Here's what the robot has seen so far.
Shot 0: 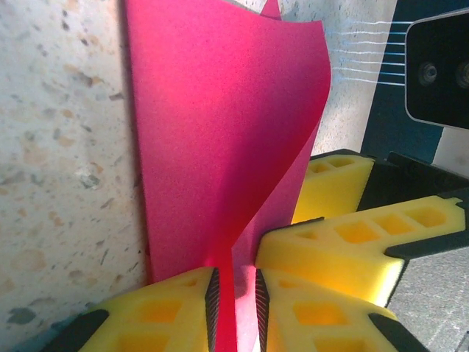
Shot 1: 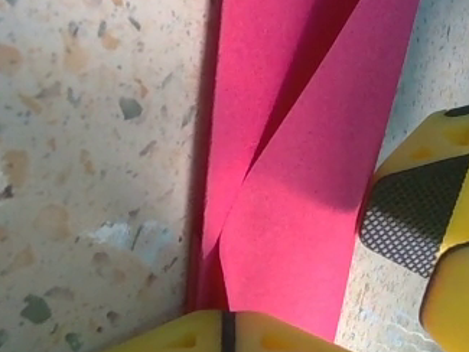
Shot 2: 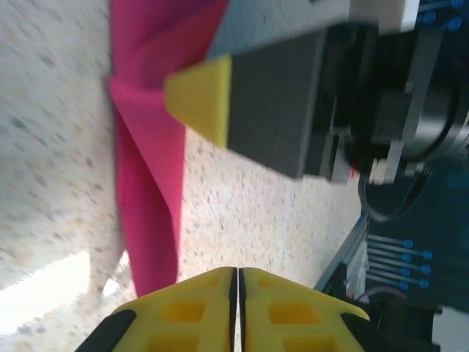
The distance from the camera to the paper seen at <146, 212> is fifteen centimetres.
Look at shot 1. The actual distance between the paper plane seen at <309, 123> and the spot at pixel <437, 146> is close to three centimetres.
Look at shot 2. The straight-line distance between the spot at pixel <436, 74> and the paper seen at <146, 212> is fifteen centimetres.
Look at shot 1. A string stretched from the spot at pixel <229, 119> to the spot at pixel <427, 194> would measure five centimetres.
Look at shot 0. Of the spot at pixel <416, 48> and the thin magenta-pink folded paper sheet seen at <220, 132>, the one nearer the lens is the thin magenta-pink folded paper sheet seen at <220, 132>.
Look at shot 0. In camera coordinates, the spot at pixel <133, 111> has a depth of six centimetres.
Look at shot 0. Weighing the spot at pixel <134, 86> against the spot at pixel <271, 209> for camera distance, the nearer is the spot at pixel <134, 86>.
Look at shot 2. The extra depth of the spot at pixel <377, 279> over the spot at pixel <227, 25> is fifty-one centimetres.
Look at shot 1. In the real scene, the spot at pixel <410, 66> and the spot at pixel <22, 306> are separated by fifteen centimetres, point to point.
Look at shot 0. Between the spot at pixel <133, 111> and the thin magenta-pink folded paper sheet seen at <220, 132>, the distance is three centimetres.
